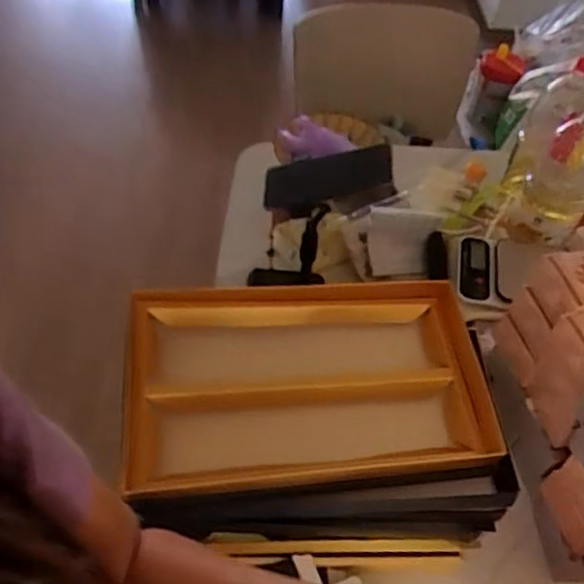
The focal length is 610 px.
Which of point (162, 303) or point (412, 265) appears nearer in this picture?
point (162, 303)

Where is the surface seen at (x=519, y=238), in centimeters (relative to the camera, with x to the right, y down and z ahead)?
(39.0, -9.2, 105.0)

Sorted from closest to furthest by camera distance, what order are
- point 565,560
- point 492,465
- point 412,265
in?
point 492,465 → point 565,560 → point 412,265

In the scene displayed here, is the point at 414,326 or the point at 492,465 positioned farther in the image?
the point at 414,326

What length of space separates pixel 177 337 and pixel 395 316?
27.2cm

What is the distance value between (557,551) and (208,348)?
0.49m

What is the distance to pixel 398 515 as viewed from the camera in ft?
2.29

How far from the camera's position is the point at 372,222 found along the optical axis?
1040mm

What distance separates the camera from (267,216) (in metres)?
1.16

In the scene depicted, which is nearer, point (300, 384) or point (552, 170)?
point (300, 384)

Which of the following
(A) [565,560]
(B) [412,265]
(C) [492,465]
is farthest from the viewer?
(B) [412,265]

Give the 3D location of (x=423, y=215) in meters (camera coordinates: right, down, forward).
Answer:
(0.225, -0.132, 1.054)

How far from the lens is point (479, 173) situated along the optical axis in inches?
44.38

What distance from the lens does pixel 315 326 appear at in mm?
755

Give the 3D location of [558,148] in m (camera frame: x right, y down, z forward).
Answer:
(0.430, -0.232, 0.992)

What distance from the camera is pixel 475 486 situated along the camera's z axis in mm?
643

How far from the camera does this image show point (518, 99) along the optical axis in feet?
5.52

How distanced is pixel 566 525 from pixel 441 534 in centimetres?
14.7

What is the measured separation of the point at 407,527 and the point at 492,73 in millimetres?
1615

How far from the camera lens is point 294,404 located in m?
0.69

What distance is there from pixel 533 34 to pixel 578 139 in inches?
43.06

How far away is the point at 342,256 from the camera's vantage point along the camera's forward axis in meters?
1.06

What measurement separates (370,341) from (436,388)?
0.10 metres
